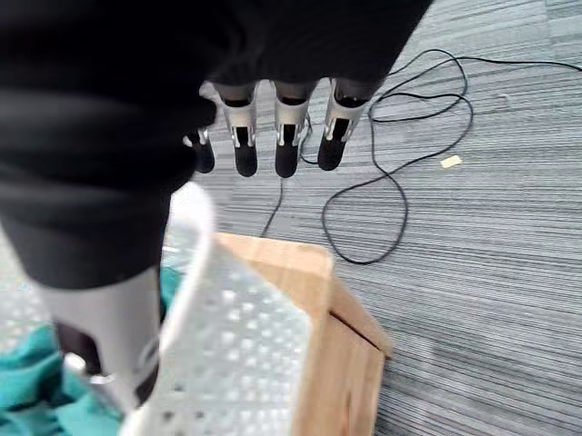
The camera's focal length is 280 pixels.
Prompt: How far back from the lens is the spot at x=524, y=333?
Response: I'd say 0.502 metres.

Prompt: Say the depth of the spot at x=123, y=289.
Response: It's about 0.065 metres away.

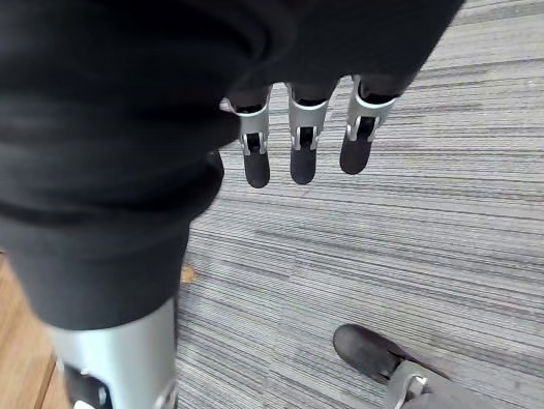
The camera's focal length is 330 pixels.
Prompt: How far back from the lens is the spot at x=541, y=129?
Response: I'd say 0.527 metres.

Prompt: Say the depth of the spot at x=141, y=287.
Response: It's about 0.062 metres away.

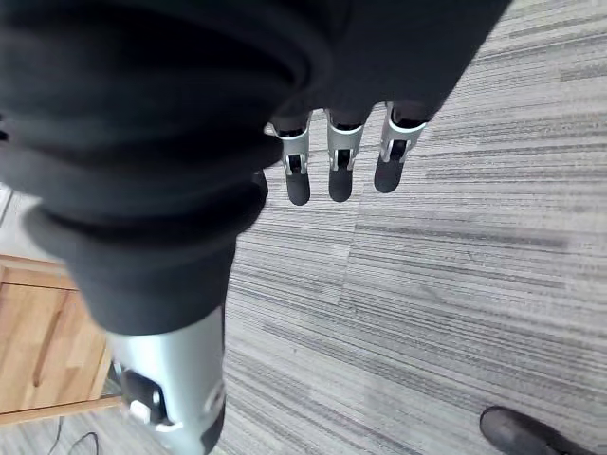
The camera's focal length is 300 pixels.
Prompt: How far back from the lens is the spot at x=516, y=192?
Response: I'd say 0.497 metres.

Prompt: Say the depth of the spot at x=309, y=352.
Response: It's about 0.636 metres away.

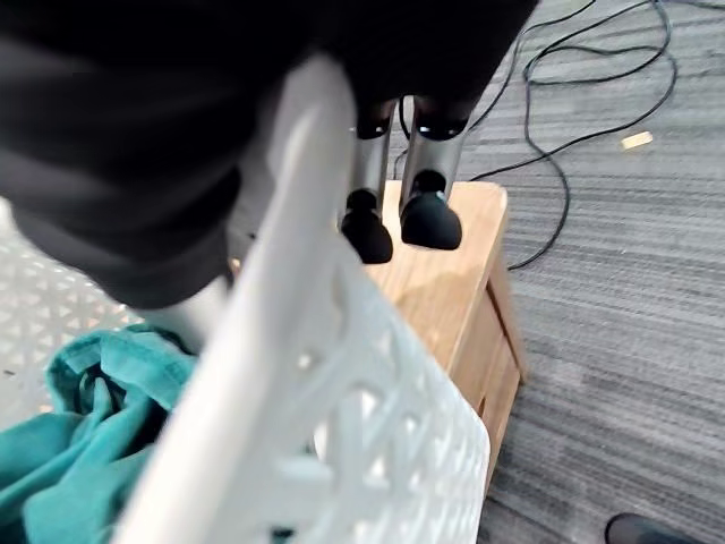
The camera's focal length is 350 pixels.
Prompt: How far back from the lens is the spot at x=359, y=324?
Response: I'd say 0.079 metres.

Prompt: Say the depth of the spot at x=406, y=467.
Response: It's about 0.114 metres away.

